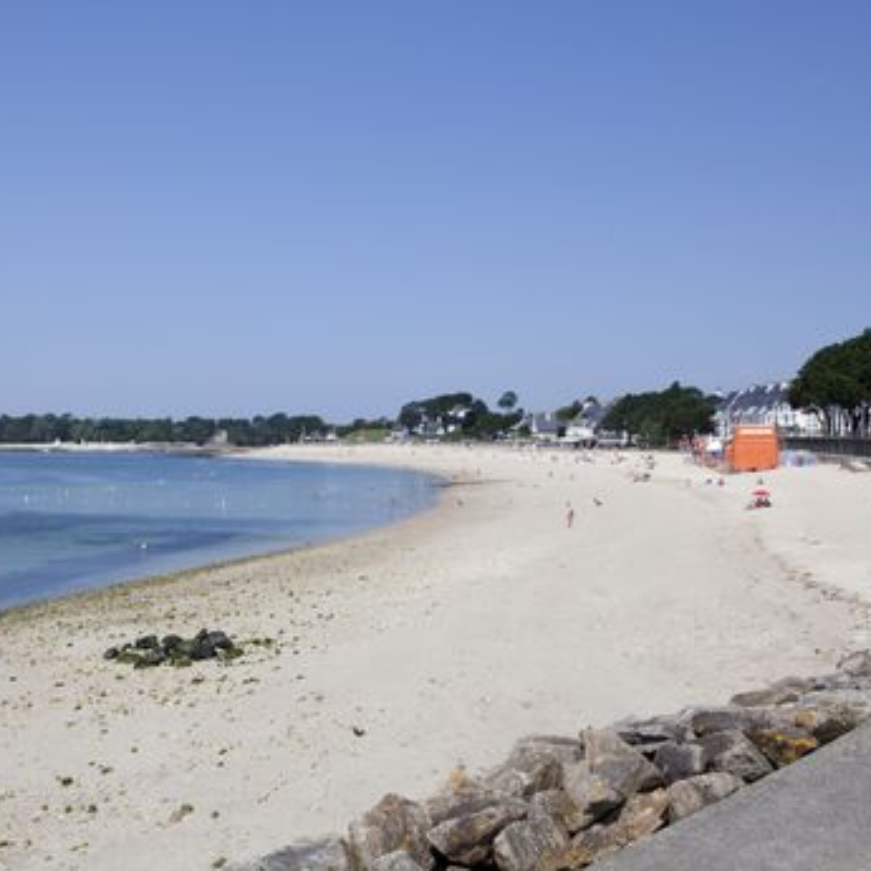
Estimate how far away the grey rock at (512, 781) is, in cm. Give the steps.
Opposite edges: (490, 781), (534, 784)
Real span ≈ 29.8 cm
Span in the image = √((534 - 490)² + (784 - 781)²) = 44 px
Focal length ≈ 1060 px
Depth = focal length × real span / span in the image = 1060 × 29.8 / 44 = 717.9 cm
